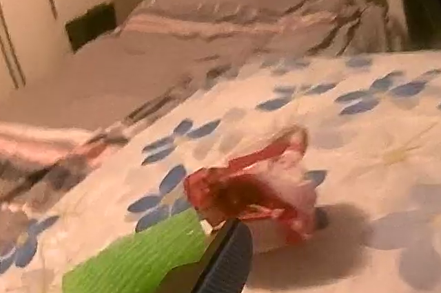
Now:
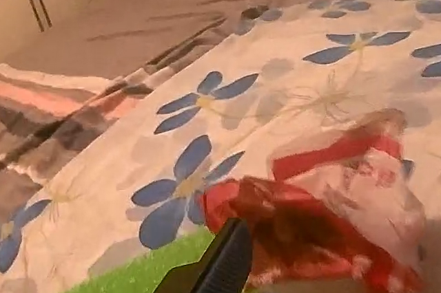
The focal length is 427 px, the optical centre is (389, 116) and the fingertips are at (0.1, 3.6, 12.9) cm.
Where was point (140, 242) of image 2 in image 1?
[136, 235]
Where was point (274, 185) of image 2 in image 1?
[228, 169]
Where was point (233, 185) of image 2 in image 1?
[204, 173]
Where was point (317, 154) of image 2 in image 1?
[255, 155]
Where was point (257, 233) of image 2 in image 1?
[218, 200]
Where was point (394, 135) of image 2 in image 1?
[298, 142]
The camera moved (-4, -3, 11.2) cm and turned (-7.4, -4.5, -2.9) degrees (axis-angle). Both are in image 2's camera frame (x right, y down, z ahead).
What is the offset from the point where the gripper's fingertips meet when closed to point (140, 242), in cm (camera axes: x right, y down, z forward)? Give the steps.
Match in image 1: (136, 235)
Lens distortion: significant, but it mostly cancels in the depth
With the camera's turn undone = (136, 235) rotated by (7.4, 4.5, 2.9) degrees = (181, 163)
Disparity in y = 163 - 242 = -79 px
Pixels from centre = 163 - 116 = 47 px
Depth = (focal length · move down - pixels from centre · move ahead) / disparity = (427 · (-3) - 47 · 11.2) / (-79) = (-1281 - 526.4) / (-79) = -1807.4 / (-79) = 22.9 cm
Right of the camera ≈ -15.8 cm
Down from the camera ≈ 8.1 cm
Offset = (right, down, depth) - fingertips = (-15.8, 8.1, 22.9) - (0.1, 3.6, 12.9) = (-15.9, 4.5, 10.0) cm
Would closing now pinch that exact spot? no
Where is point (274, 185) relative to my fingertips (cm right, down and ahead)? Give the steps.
Match in image 1: (228, 169)
Lens distortion: significant, but it mostly cancels in the depth
With the camera's turn undone = (228, 169) rotated by (7.4, 4.5, 2.9) degrees = (265, 106)
Disparity in y = 106 - 185 = -79 px
Pixels from centre = 106 - 116 = -10 px
Depth = (focal length · move down - pixels from centre · move ahead) / disparity = (427 · (-3) - (-10) · 11.2) / (-79) = (-1281 - (-112)) / (-79) = -1169 / (-79) = 14.8 cm
Right of the camera ≈ -4.1 cm
Down from the camera ≈ 2.5 cm
Offset = (right, down, depth) - fingertips = (-4.1, 2.5, 14.8) - (0.1, 3.6, 12.9) = (-4.2, -1.1, 1.9) cm
Would closing now pinch that exact spot? no
